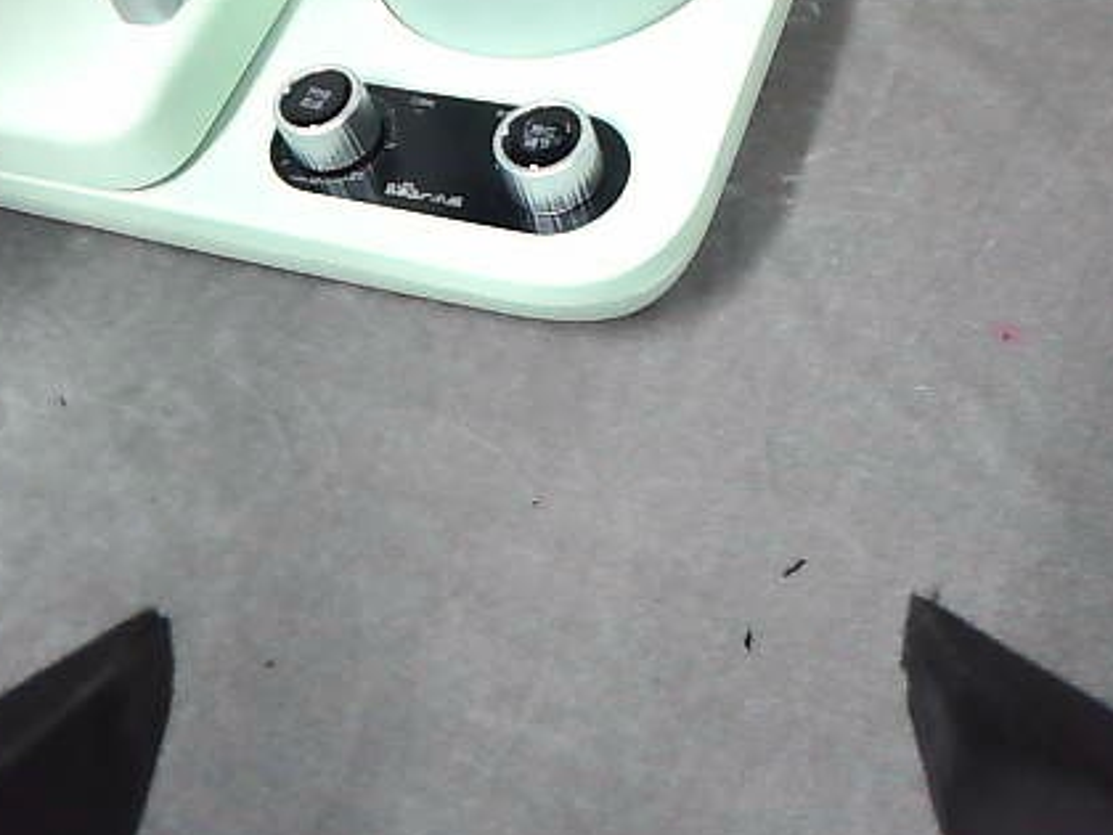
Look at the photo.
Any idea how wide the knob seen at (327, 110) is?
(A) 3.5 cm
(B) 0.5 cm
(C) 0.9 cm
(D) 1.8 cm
A
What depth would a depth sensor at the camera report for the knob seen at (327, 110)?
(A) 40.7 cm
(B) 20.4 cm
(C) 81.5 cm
A
